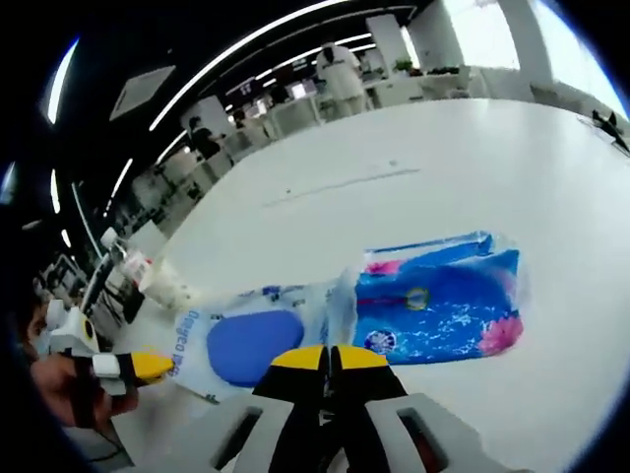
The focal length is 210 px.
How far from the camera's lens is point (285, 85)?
2332 millimetres

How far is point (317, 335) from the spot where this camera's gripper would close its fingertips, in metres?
0.024

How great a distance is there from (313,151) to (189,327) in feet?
1.667

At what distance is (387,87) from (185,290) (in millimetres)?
3026

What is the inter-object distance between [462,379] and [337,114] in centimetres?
285.3

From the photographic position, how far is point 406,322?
138 mm

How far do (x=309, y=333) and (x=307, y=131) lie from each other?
34.46 inches

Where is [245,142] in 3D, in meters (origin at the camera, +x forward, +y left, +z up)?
(2.264, 0.998, 1.311)

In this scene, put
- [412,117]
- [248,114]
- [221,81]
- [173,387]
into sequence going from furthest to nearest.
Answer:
[221,81]
[248,114]
[412,117]
[173,387]

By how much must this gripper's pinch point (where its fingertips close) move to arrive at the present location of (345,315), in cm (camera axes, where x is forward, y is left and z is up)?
(1.5, -0.3, 0.6)

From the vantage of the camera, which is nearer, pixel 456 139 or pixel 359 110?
pixel 456 139

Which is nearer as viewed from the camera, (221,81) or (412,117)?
(412,117)

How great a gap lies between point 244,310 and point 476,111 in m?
0.748

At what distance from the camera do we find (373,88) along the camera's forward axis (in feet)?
6.959

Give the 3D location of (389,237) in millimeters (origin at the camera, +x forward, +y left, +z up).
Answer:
(211, -68, 9)

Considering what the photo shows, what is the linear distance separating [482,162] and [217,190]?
0.812m

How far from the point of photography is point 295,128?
2.233 meters

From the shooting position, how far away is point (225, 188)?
650 millimetres

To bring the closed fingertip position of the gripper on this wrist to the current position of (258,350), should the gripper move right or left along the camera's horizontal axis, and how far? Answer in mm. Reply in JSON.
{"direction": "left", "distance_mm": 66}

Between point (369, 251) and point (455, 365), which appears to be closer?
point (455, 365)

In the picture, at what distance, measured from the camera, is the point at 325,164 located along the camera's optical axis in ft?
1.394

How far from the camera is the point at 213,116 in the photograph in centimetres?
344.2

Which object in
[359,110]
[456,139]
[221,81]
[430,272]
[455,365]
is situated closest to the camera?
[455,365]

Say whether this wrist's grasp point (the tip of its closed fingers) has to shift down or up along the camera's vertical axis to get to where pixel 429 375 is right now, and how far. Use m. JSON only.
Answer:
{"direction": "down", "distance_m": 0.032}

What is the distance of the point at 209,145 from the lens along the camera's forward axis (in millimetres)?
2533

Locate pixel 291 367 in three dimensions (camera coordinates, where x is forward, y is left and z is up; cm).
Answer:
(8.0, 1.4, -5.3)

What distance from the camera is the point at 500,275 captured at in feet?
0.369
